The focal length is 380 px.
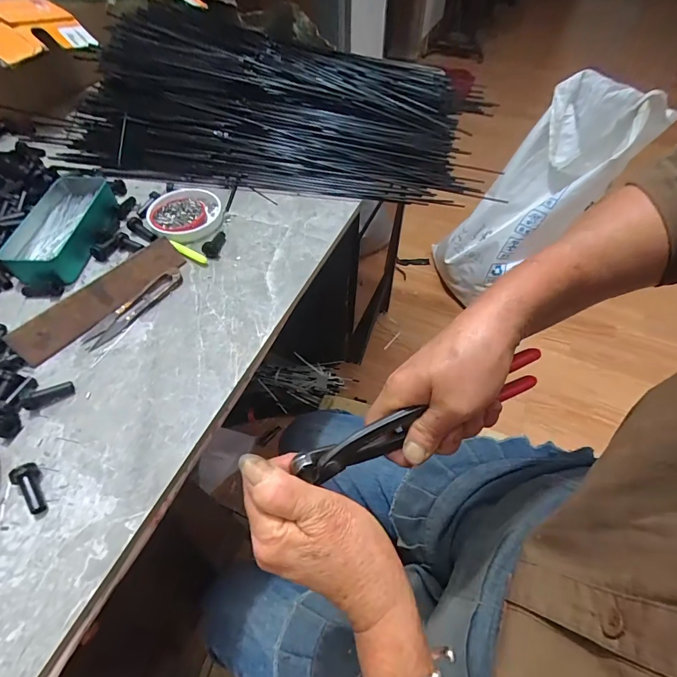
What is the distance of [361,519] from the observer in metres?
0.231

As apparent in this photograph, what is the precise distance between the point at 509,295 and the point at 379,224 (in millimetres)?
1304

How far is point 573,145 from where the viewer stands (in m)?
1.164

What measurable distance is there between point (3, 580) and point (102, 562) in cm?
6.7

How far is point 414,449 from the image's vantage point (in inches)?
10.40

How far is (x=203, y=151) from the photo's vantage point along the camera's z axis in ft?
1.841

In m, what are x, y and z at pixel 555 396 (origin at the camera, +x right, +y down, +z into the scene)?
(0.702, 0.186, 1.238)

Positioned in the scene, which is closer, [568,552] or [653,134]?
[568,552]

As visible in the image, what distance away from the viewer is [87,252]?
45.7 centimetres

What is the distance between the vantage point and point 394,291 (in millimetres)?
1502

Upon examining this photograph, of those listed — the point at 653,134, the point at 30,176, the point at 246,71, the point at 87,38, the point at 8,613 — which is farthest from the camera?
the point at 653,134

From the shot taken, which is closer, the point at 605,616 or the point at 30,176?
the point at 605,616

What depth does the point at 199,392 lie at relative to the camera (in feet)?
1.147

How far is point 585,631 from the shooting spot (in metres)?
0.194

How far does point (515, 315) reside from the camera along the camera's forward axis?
0.811 feet

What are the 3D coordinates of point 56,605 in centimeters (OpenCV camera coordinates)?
(-18.9, 18.0, 25.8)

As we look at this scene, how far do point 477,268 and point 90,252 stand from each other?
3.846 feet

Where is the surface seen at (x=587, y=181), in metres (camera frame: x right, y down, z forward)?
(0.719, -0.454, 1.105)

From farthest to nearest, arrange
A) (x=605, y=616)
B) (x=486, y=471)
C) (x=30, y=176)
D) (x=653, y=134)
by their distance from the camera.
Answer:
(x=653, y=134) > (x=30, y=176) > (x=486, y=471) > (x=605, y=616)

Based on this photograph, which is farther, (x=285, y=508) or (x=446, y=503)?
(x=446, y=503)

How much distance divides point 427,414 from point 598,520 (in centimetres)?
10.6

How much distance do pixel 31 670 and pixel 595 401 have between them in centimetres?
142.9

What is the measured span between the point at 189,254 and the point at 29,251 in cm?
18.1
